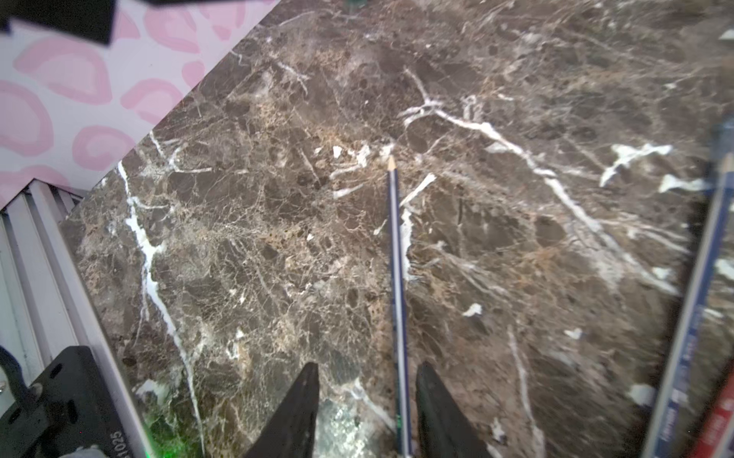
In camera coordinates, the pencil at (396, 255) has a depth of 161 mm.
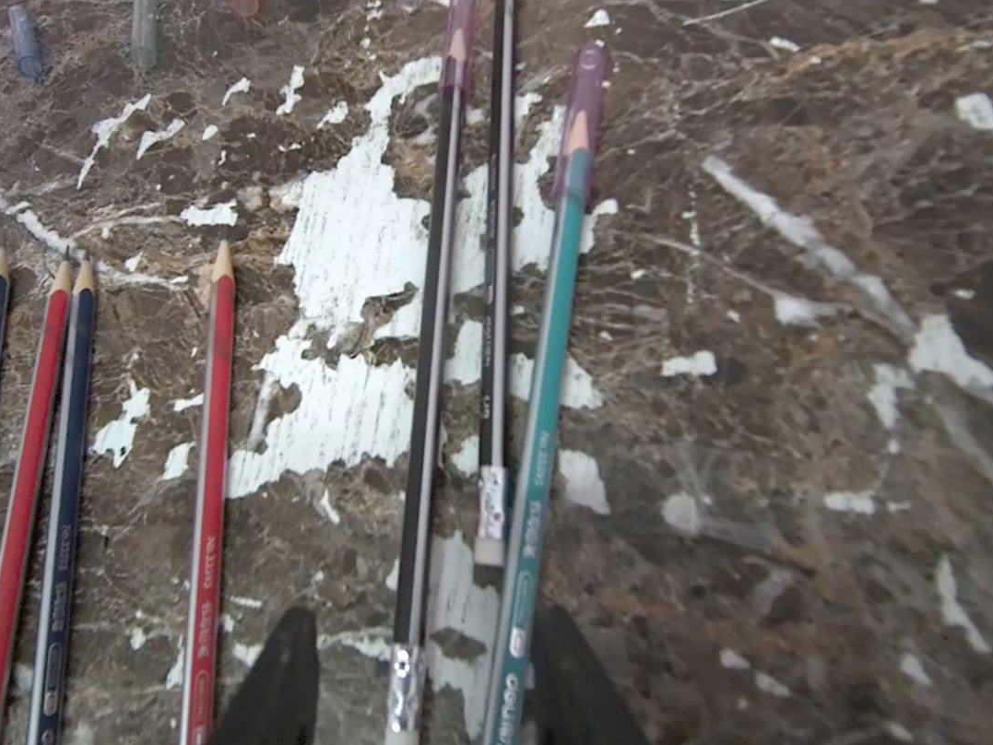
In camera coordinates, the green pencil at (574, 176) has a depth of 160 mm.
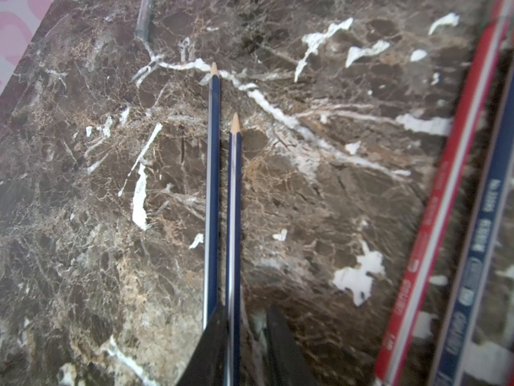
In camera coordinates, the red pencil at (395, 341) has a depth of 78 mm.
